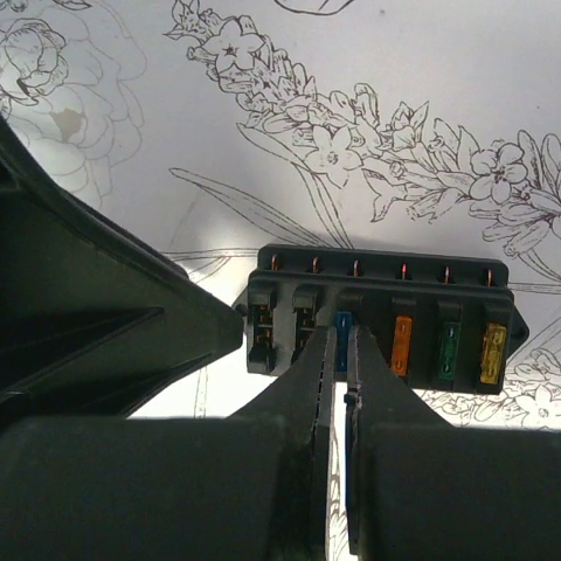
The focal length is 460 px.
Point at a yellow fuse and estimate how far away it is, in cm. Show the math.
Location: (496, 336)
Opposite edges: (488, 382), (496, 324)
Size in the image = sqrt((496 - 488)^2 + (382 - 324)^2) = 59 px
Physical size: about 1.9 cm
Distance = focal length * physical size / size in the image = 460 * 1.9 / 59 = 14.8 cm
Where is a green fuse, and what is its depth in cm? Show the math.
Location: (451, 327)
Opposite edges: (446, 379), (451, 322)
Size in the image = sqrt((451 - 446)^2 + (379 - 322)^2) = 57 px
Physical size: about 1.9 cm
Distance = focal length * physical size / size in the image = 460 * 1.9 / 57 = 15.3 cm
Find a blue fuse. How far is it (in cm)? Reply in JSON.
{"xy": [345, 320], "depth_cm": 14.9}
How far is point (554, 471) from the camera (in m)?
0.032
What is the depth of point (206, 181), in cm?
18.0
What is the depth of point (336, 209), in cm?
17.8
